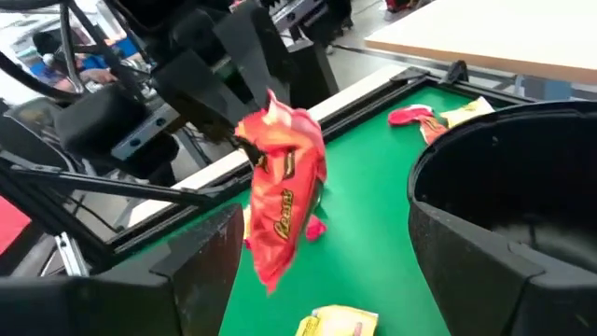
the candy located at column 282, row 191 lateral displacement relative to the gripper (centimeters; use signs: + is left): 1.7
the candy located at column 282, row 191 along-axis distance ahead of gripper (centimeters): 1.5
